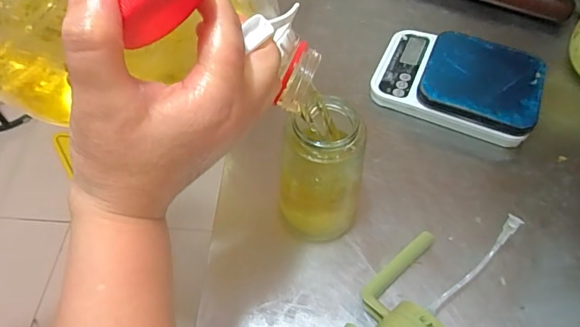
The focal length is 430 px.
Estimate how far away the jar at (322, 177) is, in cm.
37.5
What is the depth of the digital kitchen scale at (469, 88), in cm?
52.4
